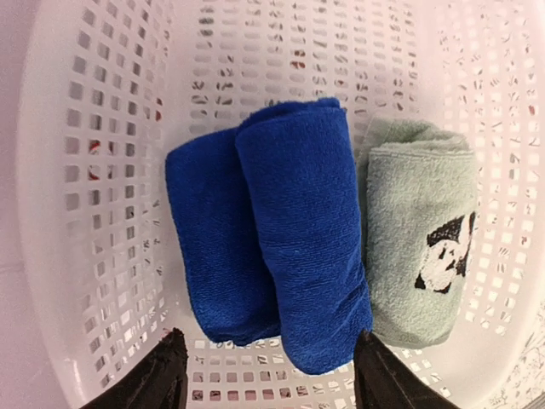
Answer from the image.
Check the distance from my fingertips to the blue towel @ x=227, y=276. (Unit: inches) Answer in a sentence. The blue towel @ x=227, y=276 is 2.6 in away.
